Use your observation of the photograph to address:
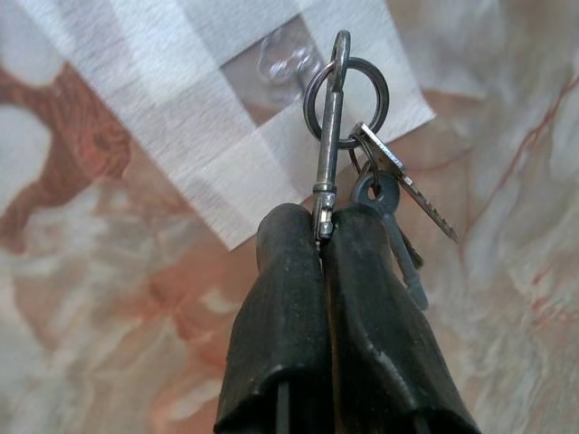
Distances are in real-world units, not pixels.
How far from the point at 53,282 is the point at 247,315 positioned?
0.295 feet

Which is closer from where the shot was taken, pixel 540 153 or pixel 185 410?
pixel 185 410

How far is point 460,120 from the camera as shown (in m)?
0.167

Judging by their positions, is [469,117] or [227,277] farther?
[469,117]

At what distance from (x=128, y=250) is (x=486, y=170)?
0.557 ft

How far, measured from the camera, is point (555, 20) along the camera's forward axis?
175mm

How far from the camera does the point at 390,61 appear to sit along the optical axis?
0.469 ft

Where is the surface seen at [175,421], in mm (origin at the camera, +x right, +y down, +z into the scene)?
(-50, 88, 158)

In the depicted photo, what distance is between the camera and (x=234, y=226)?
0.141 metres

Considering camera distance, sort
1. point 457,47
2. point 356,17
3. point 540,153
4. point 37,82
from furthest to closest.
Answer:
point 540,153, point 457,47, point 356,17, point 37,82

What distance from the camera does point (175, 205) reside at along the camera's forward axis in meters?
0.130

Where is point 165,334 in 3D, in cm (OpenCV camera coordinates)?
(-5.0, 4.5, 14.4)

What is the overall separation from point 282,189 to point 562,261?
217 millimetres

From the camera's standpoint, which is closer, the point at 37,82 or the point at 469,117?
the point at 37,82

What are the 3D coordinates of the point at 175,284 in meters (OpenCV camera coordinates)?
(-0.044, 0.025, 0.139)

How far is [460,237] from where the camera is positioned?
19.2 cm

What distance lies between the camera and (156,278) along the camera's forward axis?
13.5 cm

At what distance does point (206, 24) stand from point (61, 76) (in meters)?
0.046

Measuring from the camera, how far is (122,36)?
108mm

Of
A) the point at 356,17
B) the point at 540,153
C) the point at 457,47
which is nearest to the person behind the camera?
the point at 356,17

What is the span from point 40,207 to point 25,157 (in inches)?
0.61

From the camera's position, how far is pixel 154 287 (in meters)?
0.136

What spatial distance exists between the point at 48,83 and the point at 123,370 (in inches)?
4.10
